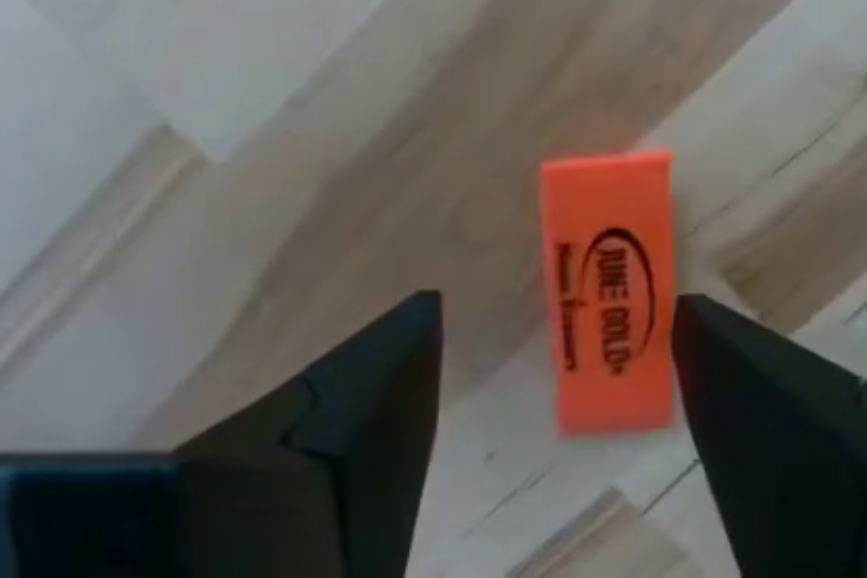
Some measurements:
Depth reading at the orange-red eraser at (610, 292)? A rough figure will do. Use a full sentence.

The estimated depth of the orange-red eraser at (610, 292) from the camera is 11 centimetres.

